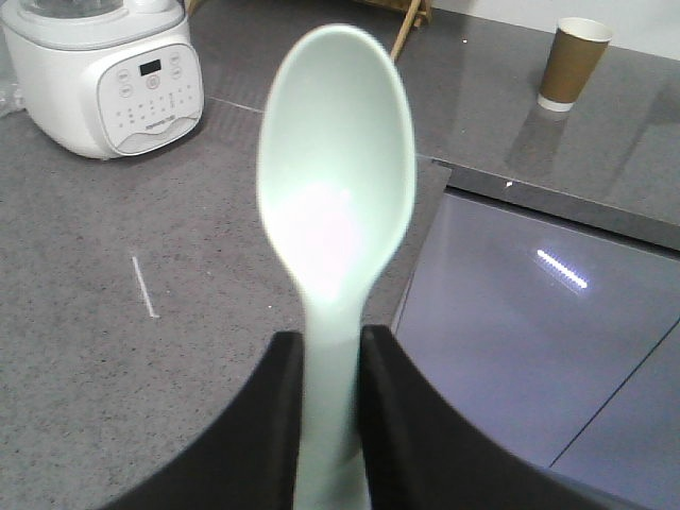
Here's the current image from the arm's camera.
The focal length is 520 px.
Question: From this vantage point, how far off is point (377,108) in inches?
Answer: 5.3

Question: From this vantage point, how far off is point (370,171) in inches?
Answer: 5.2

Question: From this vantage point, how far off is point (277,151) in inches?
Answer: 5.1

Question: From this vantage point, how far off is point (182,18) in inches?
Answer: 25.6

